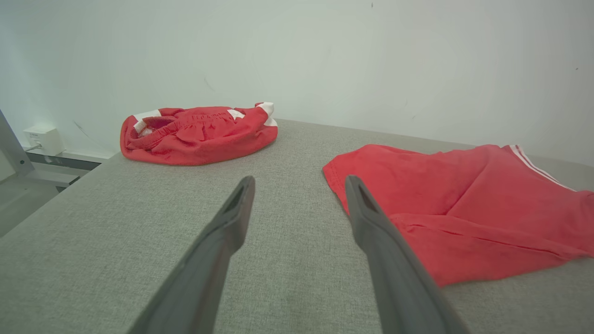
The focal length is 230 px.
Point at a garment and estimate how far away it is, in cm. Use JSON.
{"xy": [203, 135], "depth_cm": 30.6}
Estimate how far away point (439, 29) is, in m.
0.522
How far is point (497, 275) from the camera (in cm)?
20.6
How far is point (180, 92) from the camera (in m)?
0.635
